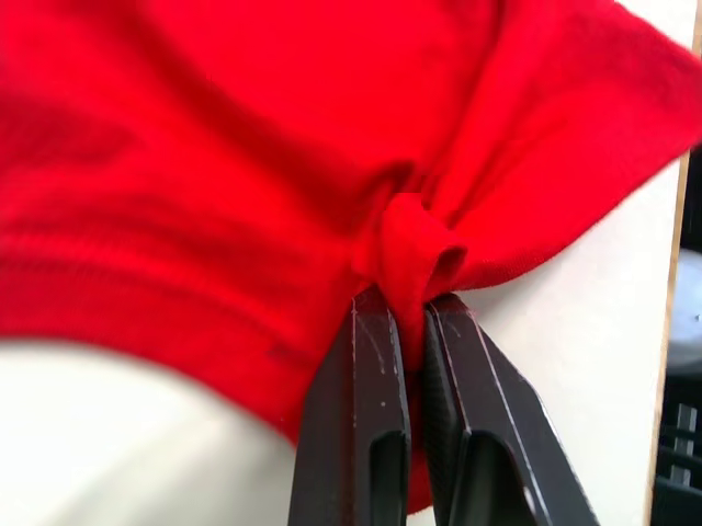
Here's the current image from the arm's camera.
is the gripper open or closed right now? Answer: mostly closed
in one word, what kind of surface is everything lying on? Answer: table
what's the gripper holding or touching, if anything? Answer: it's pinching a fold of red fabric between its jaws.
Which is farther from the spot the photo was taken from, the cloth located at 411,251 or the spot at 325,93? Answer: The spot at 325,93.
In the actual world, the spot at 325,93 is how far from the spot at 508,194? Answer: 2.0 inches.
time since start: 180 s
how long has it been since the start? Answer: 180 seconds
Can you measure the cloth located at 411,251 to the spot at 94,308? Answer: 2.7 inches.
